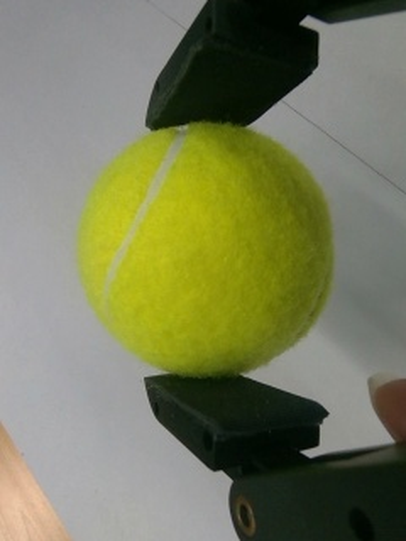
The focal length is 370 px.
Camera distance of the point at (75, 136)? 26.7 centimetres
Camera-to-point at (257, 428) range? 7.1 centimetres
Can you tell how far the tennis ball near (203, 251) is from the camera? 6.5 centimetres
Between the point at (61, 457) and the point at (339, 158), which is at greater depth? the point at (61, 457)
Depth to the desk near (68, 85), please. 27.3 centimetres
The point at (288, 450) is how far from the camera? 7.3 centimetres
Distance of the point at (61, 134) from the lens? 27.2 centimetres
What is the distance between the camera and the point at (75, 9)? 27.7 centimetres
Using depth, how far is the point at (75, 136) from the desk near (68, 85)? 4.1 centimetres
